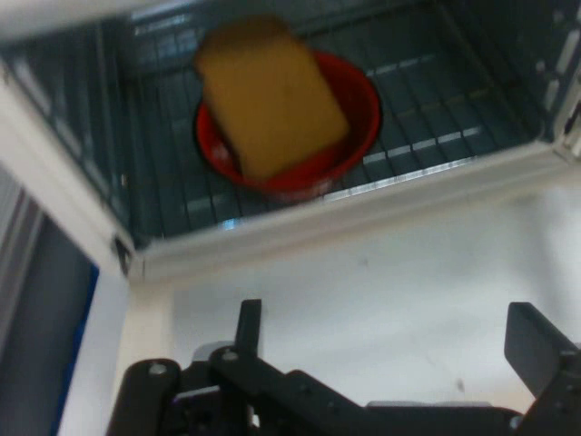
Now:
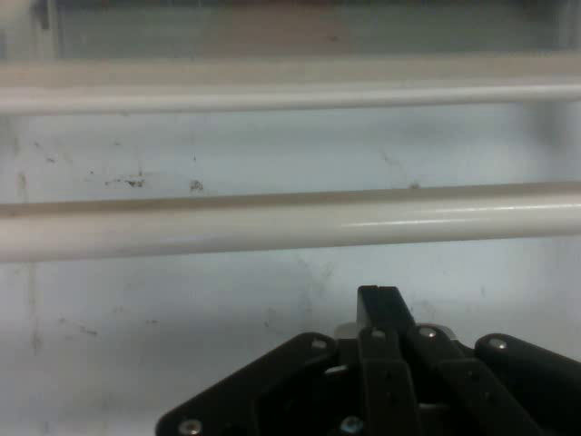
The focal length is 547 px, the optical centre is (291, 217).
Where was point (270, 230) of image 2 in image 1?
out of view
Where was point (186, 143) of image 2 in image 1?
hidden
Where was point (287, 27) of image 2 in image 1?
[329, 259]
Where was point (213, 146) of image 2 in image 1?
hidden
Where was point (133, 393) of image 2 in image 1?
out of view
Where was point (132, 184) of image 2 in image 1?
out of view
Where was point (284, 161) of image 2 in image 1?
[358, 388]
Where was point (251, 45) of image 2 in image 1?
[306, 283]
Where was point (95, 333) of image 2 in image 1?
out of view
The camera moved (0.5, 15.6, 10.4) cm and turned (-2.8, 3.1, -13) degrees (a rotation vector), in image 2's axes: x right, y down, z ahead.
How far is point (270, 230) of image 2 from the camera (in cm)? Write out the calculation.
Match in image 1: out of view, so can't triangulate
Depth ≈ 17.8 cm
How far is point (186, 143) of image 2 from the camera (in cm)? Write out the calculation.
Match in image 1: hidden, so can't triangulate
Depth ≈ 34.5 cm
